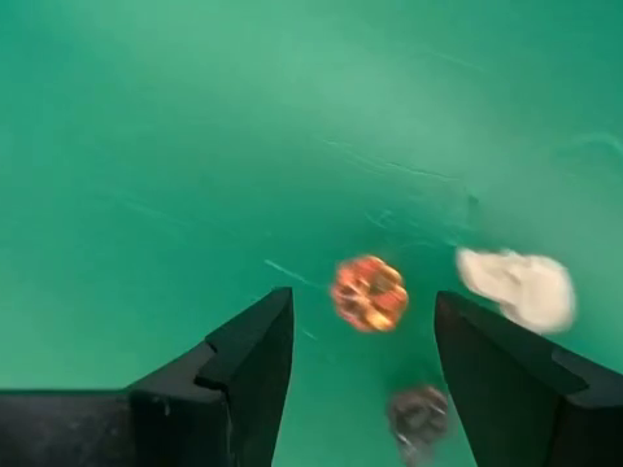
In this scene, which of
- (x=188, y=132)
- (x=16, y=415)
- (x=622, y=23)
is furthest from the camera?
(x=188, y=132)

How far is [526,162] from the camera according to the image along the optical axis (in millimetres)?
127

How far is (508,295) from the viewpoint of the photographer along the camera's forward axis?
128 mm

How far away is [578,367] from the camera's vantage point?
0.06 meters

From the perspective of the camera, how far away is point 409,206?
137 mm

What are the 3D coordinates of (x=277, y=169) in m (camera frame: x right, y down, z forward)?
(-0.012, -0.023, 0.149)

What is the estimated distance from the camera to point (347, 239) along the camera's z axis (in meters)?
0.14

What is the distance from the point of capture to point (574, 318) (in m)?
0.12

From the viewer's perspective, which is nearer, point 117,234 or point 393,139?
point 393,139

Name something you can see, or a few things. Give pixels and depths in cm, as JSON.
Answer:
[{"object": "orange trinket", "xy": [367, 293], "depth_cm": 14.0}]

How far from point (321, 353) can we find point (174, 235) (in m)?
0.07

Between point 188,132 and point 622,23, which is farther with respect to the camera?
point 188,132

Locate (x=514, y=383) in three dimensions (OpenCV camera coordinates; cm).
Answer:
(3.3, 2.4, 6.6)

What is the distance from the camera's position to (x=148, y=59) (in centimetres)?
16.1

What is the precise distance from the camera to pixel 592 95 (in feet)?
0.40

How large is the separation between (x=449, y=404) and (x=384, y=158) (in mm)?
83

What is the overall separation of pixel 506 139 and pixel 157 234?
127 mm

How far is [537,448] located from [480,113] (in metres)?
0.10
